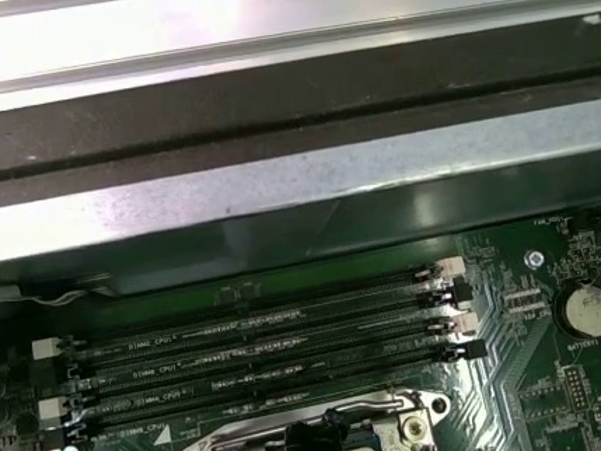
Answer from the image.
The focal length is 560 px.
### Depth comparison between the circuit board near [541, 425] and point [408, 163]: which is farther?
circuit board near [541, 425]

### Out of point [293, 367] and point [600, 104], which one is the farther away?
point [293, 367]

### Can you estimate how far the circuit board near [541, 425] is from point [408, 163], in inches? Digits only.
7.3

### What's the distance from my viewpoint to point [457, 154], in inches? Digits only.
2.8

